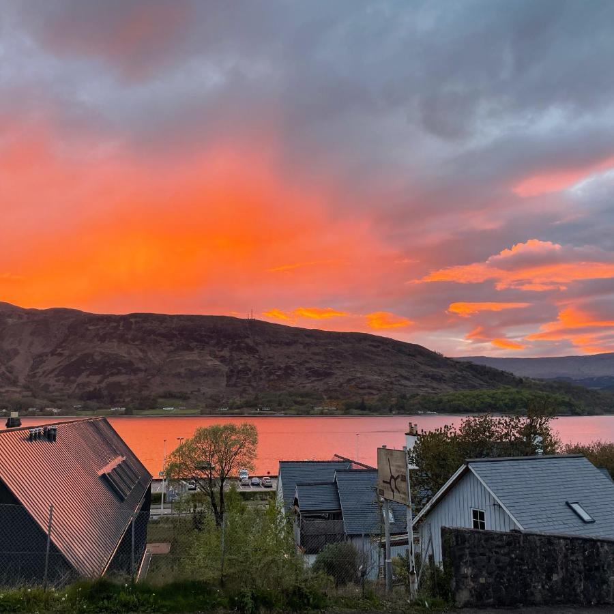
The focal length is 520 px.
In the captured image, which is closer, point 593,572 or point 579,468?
point 593,572

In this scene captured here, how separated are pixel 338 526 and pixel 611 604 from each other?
850 inches

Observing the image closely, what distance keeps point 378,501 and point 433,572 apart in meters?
15.2

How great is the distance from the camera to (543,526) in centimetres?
1645

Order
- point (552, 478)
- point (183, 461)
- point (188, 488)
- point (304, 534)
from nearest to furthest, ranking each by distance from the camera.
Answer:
point (552, 478)
point (304, 534)
point (183, 461)
point (188, 488)

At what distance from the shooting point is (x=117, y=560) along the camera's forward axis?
65.4 ft

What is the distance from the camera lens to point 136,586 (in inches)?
410

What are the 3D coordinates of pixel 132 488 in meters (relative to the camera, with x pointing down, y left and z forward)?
(10.76, 10.35, 30.80)

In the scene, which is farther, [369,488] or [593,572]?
[369,488]

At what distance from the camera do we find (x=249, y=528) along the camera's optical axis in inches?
647

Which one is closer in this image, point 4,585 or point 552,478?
point 4,585

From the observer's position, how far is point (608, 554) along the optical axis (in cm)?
1154

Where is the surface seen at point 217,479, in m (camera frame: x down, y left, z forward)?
(15.73, 8.19, 47.34)

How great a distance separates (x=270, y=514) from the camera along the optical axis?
68.9ft

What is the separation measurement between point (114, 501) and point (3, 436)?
6.69 m

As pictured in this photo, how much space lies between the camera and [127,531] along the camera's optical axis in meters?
24.5

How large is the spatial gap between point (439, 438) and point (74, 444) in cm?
1930

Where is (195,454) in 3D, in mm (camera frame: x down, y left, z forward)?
(12608, 9566, 44469)

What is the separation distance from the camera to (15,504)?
16.5m

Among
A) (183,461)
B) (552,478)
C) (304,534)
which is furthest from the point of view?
(183,461)

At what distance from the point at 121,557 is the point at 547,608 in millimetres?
16515

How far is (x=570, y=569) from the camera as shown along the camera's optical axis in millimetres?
11219

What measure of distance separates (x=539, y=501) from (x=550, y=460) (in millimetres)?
3329
